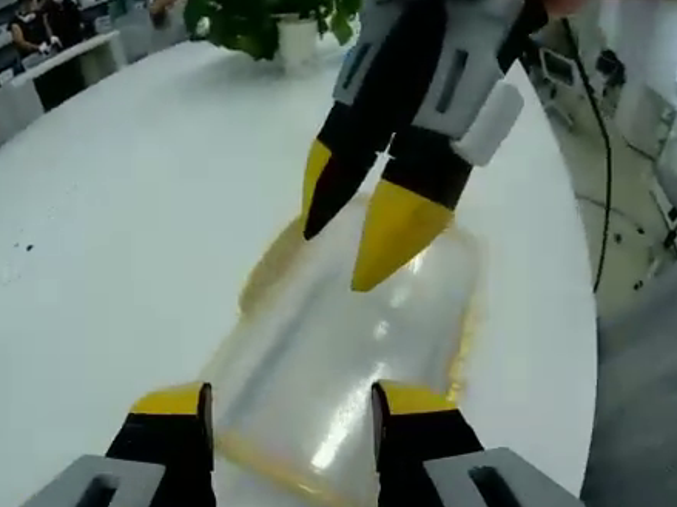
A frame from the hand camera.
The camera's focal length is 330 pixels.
what's the real distance the point at (x=127, y=316) to the potted plant at (x=266, y=0)
Give it in centimetres. Tell me briefly.
About 52.3 cm, straight-line.
What margin of depth does the point at (x=62, y=168) have over the point at (x=127, y=316)? Give it in centimetres. Tell me briefly.
Looks like 15.3 cm.
How much distance separates the camera from the point at (x=235, y=119)? Give it in centimetres. Tell me briefly.
Approximately 44.7 cm.
What's the range from the camera to the potted plant at (x=266, y=0)? Give it in centimetres. Tell me briefly.
42.1 cm or so.
How much extra distance from the camera does the point at (x=130, y=47) have compared with the white table at (x=67, y=262)? Give it in centimetres. Tell me briefly.
Something like 191.6 cm.
How far from the camera would you say the point at (x=117, y=452) is? Give it in centimetres. Tell me briefly.
Around 5.7 cm.
Depth of the point at (x=54, y=298) from the viewer? Give it in centimetres. Tell me briefly.
Approximately 22.4 cm.
I want to know how far the white table at (x=67, y=262) is from the point at (x=444, y=211). Give it in centimetres. Tell me briefly.
Approximately 34.7 cm.
